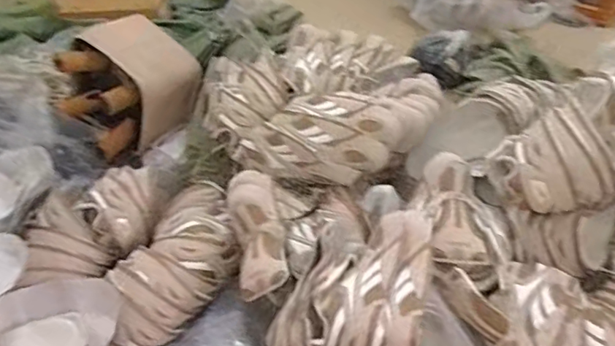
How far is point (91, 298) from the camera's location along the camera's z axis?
2.709 ft

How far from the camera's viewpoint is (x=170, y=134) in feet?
4.27

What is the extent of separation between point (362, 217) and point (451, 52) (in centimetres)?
83.6

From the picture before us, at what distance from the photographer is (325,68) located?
3.932 feet

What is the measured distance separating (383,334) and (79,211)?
635 mm

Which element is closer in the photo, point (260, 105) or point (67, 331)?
point (67, 331)

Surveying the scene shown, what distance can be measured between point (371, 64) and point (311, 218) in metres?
0.51

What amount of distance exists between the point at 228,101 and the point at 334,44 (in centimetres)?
33.1

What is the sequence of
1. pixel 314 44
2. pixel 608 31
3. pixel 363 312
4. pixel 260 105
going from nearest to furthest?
pixel 363 312 < pixel 260 105 < pixel 314 44 < pixel 608 31

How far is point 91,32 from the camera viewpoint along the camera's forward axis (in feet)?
4.07

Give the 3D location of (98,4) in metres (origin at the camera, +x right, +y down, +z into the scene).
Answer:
(-0.775, -0.624, 1.888)

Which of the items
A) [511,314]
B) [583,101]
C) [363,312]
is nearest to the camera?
[363,312]

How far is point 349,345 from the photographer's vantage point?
689 mm

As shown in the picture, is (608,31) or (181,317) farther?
(608,31)

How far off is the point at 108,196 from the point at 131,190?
1.93 inches

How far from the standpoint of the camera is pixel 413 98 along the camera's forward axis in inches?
45.90

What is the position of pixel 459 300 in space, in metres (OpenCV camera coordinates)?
(0.238, 0.200, 0.800)

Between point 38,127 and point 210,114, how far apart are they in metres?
0.39

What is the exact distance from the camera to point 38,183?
3.169ft

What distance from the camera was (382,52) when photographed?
4.343 ft

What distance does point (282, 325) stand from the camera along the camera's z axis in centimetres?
78.3

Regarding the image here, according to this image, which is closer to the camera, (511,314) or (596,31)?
(511,314)

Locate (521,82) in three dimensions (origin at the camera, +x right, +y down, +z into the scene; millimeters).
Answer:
(455, -193, 1081)
